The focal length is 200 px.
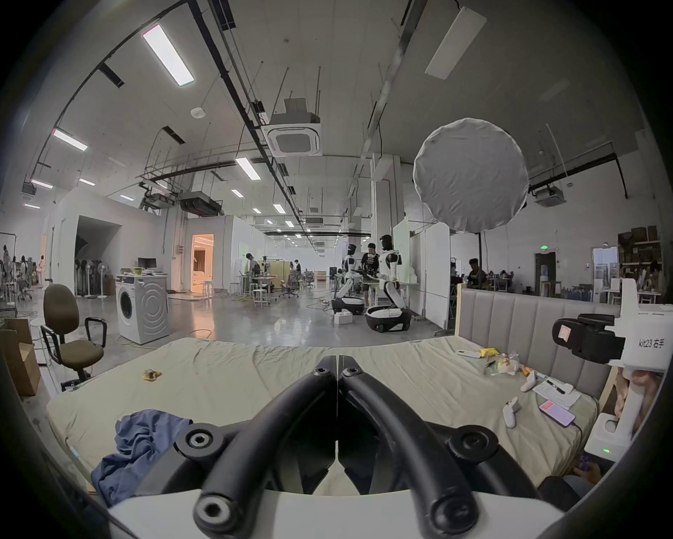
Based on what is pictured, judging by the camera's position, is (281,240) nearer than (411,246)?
No

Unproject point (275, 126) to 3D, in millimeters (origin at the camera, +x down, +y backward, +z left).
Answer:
(-2368, -2648, 1011)

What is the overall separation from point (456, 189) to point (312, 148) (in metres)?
3.08

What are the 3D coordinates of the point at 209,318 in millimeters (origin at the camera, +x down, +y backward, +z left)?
(969, -3394, 2553)

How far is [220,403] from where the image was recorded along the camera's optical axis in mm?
520

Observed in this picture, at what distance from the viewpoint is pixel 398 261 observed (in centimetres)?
309.0

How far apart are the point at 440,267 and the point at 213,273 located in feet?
23.64

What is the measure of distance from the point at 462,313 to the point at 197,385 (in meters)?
1.58

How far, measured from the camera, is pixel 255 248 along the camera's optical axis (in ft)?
24.25

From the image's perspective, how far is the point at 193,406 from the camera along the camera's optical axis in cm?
45.7

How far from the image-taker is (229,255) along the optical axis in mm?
6597

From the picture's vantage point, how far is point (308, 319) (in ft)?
12.94

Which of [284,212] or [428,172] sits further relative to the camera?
[284,212]

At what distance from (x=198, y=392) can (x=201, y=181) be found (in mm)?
8298

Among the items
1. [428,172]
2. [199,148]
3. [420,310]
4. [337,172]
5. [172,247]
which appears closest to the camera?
[428,172]

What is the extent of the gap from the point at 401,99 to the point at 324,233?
5538 millimetres

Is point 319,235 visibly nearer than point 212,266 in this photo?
No

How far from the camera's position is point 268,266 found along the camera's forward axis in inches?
260.52

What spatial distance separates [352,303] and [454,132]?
367.0 centimetres

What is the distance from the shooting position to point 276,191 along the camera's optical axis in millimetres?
7529

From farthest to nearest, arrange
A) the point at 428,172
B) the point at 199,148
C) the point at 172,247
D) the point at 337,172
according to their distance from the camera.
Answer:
the point at 337,172, the point at 172,247, the point at 199,148, the point at 428,172

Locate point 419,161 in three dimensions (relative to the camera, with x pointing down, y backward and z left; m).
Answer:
(-0.748, -1.166, -0.566)

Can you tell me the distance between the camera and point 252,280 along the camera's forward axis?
6.13 m
